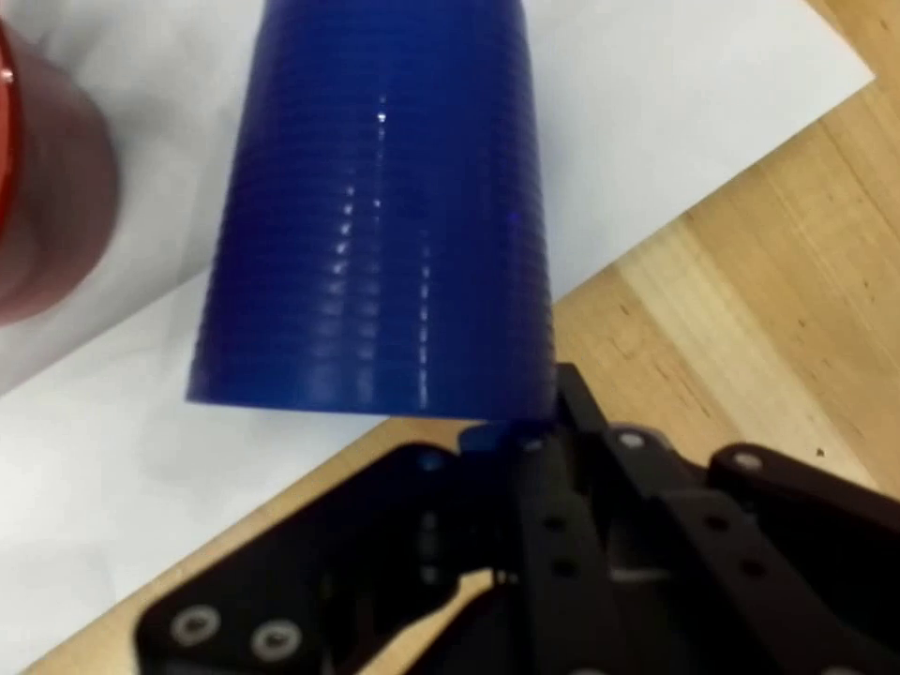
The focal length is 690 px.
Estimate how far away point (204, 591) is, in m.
0.088
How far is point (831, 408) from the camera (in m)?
0.229
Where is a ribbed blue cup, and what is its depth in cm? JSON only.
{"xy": [376, 312], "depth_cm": 11.6}
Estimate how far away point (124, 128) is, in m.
0.199
